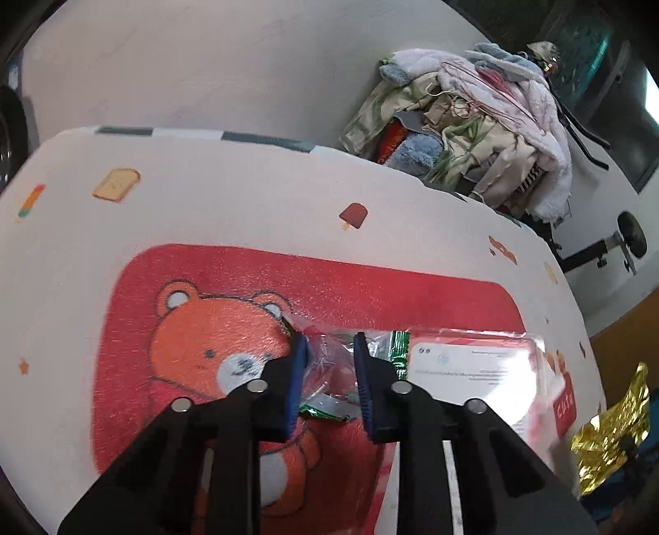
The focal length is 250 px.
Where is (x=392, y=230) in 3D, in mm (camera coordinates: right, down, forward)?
(62, -41, 233)

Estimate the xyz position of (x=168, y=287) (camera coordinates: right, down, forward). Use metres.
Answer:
(-0.097, 0.008, 0.133)

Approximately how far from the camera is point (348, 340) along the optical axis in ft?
0.45

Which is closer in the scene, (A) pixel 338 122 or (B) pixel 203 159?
(B) pixel 203 159

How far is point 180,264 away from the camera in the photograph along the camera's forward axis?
0.14 m

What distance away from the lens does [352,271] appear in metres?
0.19

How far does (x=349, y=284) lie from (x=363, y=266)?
0.02 metres

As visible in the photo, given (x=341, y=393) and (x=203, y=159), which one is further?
(x=203, y=159)

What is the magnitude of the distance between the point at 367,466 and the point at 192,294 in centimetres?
14.4

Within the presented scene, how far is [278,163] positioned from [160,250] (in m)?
0.15

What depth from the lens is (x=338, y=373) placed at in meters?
0.12

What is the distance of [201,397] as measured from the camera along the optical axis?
0.354ft

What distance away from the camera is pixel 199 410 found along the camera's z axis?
0.212ft

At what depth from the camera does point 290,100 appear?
75.0 cm

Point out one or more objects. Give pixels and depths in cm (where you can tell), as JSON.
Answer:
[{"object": "gold foil", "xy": [614, 428]}, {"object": "table cover", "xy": [206, 288], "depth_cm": 14.2}, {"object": "white label", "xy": [474, 371], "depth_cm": 12.9}]

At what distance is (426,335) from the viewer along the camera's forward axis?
0.487 ft

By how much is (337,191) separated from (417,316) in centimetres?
13.8

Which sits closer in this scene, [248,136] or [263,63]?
[248,136]
